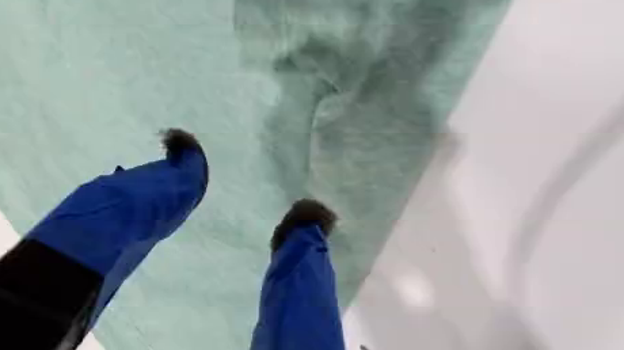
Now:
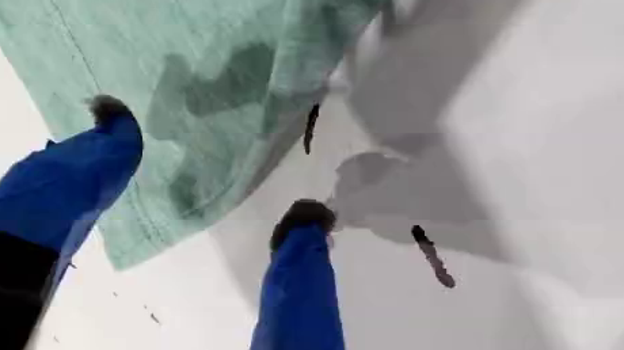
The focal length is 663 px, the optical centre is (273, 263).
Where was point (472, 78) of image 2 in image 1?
[380, 251]
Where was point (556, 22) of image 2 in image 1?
[406, 222]
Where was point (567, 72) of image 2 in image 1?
[418, 241]
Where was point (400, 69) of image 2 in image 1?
[348, 254]
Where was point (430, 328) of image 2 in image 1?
out of view
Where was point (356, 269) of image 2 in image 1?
out of view
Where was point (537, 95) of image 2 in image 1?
[410, 253]
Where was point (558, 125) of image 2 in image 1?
[422, 264]
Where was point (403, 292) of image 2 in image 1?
out of view
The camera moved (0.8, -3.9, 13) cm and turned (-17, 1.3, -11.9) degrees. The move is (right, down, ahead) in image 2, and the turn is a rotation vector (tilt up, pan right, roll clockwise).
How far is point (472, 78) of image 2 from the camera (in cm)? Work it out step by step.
In image 1: (380, 251)
Lens distortion: small
With the camera's turn undone = (380, 251) rotated by (17, -1.3, 11.9) degrees = (390, 71)
Disparity in x = 390 − 472 = -82 px
Pixels from centre = 390 − 273 = 117 px
Depth = (focal length × move right − pixels from centre × move ahead) ÷ disparity = (663 × 0.8 − 117 × 13) ÷ (-82) = (530.4 − 1521) ÷ (-82) = -990.6 ÷ (-82) = 12.1 cm
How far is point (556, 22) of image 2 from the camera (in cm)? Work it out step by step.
In image 1: (406, 222)
Lens distortion: small
With the camera's turn undone = (406, 222) rotated by (17, -1.3, 11.9) degrees = (425, 46)
Disparity in x = 425 − 556 = -131 px
Pixels from centre = 425 − 273 = 152 px
Depth = (focal length × move right − pixels from centre × move ahead) ÷ disparity = (663 × 0.8 − 152 × 13) ÷ (-131) = (530.4 − 1976) ÷ (-131) = -1445.6 ÷ (-131) = 11.0 cm
